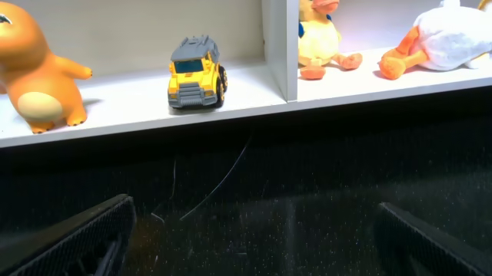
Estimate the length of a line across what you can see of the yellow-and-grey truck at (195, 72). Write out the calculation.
True span ~ 6.6 cm
Edge pixels: (171, 73), (224, 71)
Span in pixels = sqrt((224 - 171)**2 + (73 - 71)**2) = 53 px
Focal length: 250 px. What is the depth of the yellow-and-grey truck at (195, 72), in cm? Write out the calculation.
Depth = focal length * true span / span in pixels = 250 * 6.6 / 53 = 31.1 cm
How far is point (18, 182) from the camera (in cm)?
37.0
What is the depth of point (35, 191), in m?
0.348
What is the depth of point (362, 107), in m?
0.450
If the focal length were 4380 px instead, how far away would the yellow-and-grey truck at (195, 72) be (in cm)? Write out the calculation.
Depth = focal length * true span / span in pixels = 4380 * 6.6 / 53 = 545.4 cm
